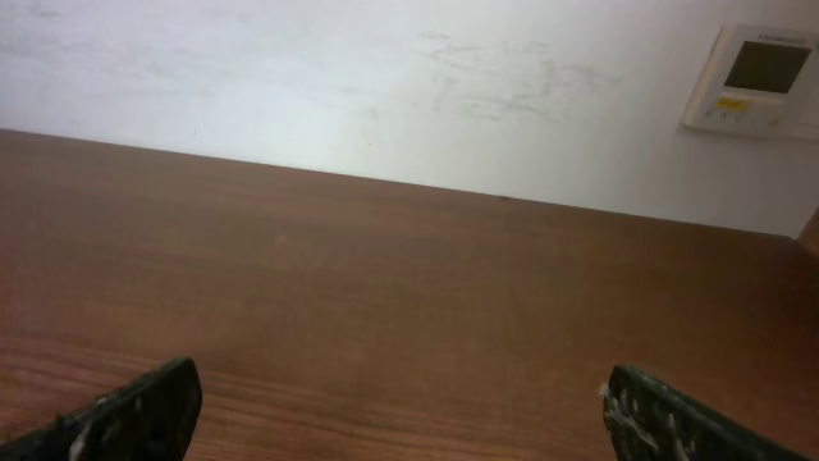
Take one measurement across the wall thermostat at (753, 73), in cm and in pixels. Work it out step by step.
Actual span ≈ 13.0 cm
Edge pixels: (745, 134), (761, 27)
Span in the image = sqrt((761 - 745)^2 + (134 - 27)^2) = 108 px
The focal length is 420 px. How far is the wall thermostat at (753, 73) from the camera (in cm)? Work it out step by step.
Distance from the camera = focal length * actual span / span in the image = 420 * 13.0 / 108 = 50.6 cm
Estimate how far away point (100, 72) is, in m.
0.584
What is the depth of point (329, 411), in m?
0.279
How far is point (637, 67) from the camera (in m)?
0.529
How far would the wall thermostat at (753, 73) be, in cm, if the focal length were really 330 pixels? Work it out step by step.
Distance from the camera = focal length * actual span / span in the image = 330 * 13.0 / 108 = 39.7 cm
